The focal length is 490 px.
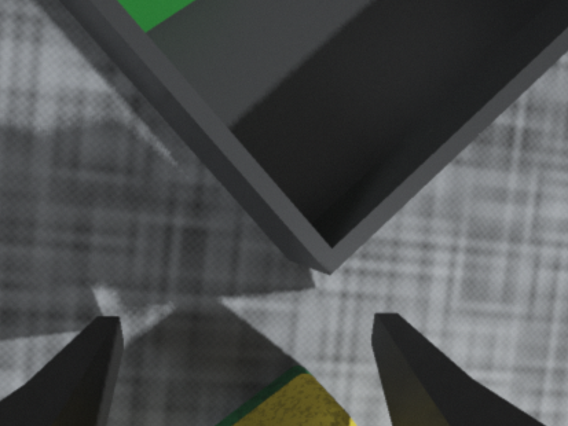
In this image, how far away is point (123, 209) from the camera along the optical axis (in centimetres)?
12.2

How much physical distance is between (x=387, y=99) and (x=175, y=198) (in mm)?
63

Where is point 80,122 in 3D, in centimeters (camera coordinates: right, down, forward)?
(-5.1, -2.3, 12.0)

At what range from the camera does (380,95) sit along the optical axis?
0.14 m

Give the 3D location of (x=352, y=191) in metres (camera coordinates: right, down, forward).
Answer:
(0.018, -0.005, 0.129)

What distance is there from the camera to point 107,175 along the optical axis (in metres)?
0.12

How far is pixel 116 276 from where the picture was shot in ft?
0.40

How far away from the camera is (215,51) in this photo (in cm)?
12.5

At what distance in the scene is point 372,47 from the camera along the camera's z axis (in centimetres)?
13.6

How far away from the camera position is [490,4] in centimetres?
14.5

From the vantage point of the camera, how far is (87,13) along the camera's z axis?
10.1 centimetres

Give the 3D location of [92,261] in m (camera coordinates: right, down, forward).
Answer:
(-0.049, 0.013, 0.120)

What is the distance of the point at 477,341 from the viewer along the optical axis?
147 mm

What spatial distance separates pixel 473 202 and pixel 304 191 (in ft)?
0.17
